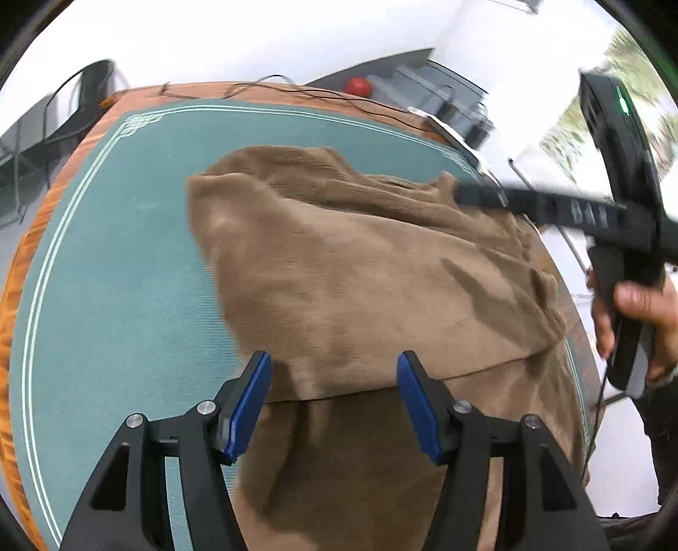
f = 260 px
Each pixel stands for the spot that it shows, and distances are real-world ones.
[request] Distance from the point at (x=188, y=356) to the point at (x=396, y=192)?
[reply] Approx. 258 millimetres
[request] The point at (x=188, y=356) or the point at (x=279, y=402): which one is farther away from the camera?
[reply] The point at (x=188, y=356)
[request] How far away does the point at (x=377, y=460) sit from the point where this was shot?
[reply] Approx. 129 millimetres
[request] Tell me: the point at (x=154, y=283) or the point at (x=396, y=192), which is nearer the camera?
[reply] The point at (x=154, y=283)
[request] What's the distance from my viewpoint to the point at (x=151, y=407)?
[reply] Approx. 127 millimetres
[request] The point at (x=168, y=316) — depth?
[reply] Approx. 162 millimetres
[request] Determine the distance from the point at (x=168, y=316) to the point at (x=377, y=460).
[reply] Approx. 172 millimetres
